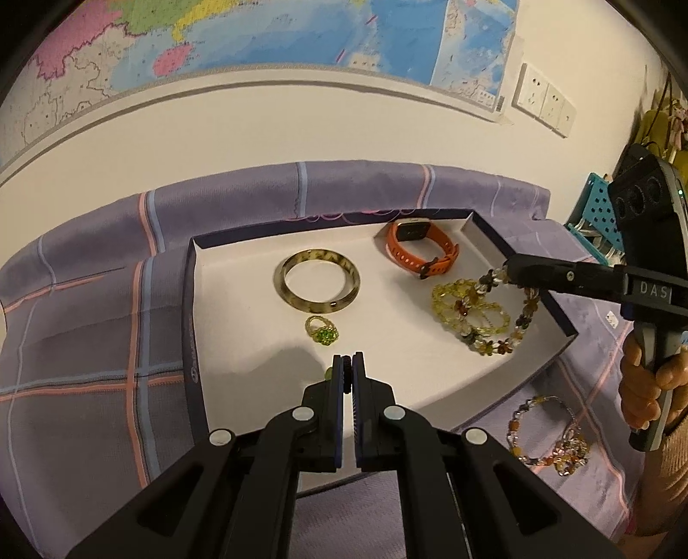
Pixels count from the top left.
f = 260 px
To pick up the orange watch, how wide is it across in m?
Looks like 0.067 m.
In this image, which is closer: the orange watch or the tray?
Going with the tray.
